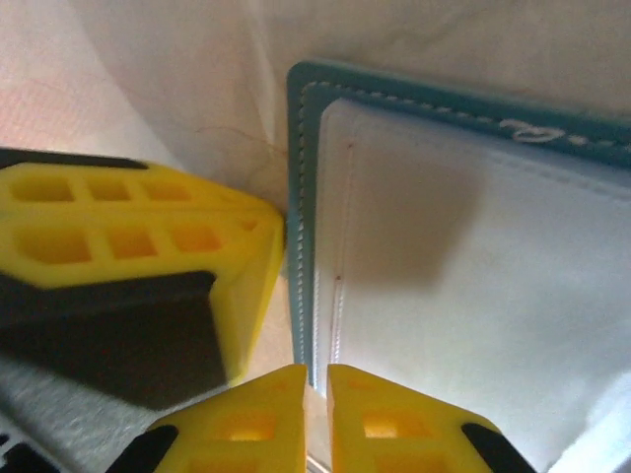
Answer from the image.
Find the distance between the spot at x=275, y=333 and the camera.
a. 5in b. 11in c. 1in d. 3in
a

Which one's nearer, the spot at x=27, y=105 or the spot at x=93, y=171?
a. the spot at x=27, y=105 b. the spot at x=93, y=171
b

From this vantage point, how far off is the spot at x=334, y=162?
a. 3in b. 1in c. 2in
a

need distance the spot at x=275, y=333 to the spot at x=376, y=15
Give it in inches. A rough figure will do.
4in

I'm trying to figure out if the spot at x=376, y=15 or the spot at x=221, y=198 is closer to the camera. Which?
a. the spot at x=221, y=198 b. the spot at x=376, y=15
b

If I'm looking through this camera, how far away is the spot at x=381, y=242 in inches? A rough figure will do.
3in

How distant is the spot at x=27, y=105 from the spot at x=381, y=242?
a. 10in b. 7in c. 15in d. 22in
b

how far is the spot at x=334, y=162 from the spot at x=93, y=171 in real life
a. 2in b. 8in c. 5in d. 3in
a

